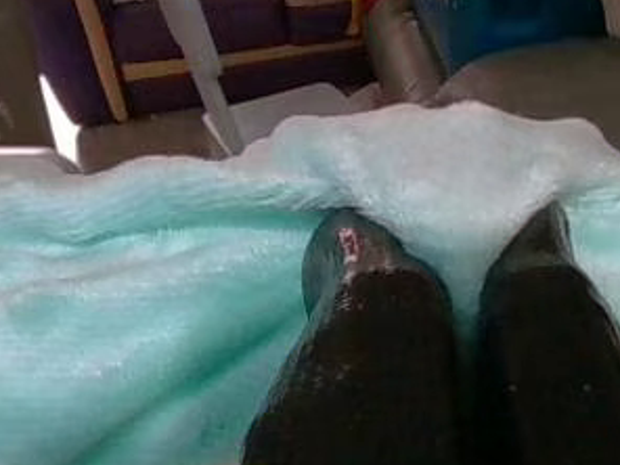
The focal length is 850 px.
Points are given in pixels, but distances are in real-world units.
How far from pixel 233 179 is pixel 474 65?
916 mm

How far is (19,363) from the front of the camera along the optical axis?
0.119 m

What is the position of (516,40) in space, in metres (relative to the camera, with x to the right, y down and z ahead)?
(0.265, -0.244, 1.060)

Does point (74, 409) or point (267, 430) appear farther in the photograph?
point (74, 409)

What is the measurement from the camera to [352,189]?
10.1 centimetres

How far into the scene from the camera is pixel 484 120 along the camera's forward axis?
0.370ft

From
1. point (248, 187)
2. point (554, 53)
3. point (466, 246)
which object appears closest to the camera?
point (466, 246)

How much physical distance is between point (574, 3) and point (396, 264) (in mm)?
1036

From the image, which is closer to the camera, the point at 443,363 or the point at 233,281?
the point at 443,363

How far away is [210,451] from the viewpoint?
115mm

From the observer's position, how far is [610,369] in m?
0.066

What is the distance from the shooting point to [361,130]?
0.109 meters

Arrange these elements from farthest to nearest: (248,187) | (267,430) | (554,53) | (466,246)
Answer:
(554,53)
(248,187)
(466,246)
(267,430)

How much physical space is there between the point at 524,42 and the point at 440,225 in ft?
3.395

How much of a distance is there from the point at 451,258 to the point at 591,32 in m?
1.044

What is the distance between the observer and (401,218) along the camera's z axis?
9.2 cm

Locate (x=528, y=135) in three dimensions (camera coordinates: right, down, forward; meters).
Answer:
(0.029, -0.013, 0.112)

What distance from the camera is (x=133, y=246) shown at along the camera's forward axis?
125 mm

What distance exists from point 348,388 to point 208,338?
0.053m

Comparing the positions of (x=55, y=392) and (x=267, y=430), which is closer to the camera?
(x=267, y=430)

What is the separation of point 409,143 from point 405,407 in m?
0.049

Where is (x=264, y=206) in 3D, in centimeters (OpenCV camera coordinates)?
(-0.6, -0.3, 11.2)

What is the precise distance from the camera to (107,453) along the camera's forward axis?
118 mm
